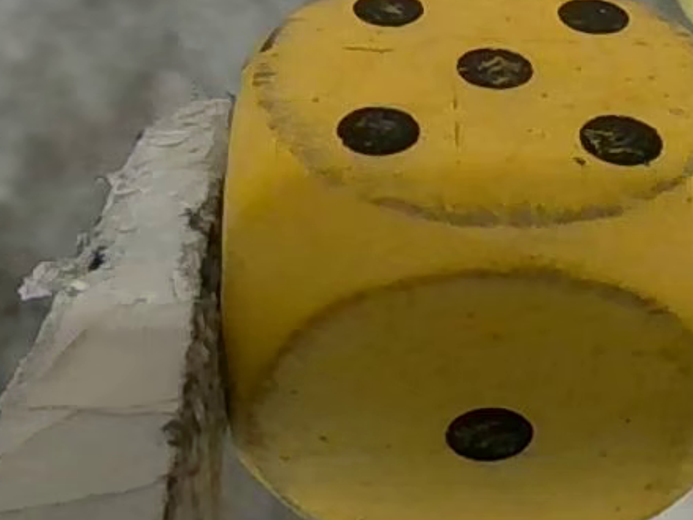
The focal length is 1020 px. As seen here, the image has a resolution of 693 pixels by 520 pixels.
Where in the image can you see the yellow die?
(495, 254)

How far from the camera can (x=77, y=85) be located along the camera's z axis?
1.740 feet

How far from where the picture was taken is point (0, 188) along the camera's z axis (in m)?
0.551

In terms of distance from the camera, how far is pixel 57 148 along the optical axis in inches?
21.38

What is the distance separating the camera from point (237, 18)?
0.518 metres

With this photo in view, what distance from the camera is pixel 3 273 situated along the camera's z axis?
1.862 ft

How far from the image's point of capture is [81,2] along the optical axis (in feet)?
1.688
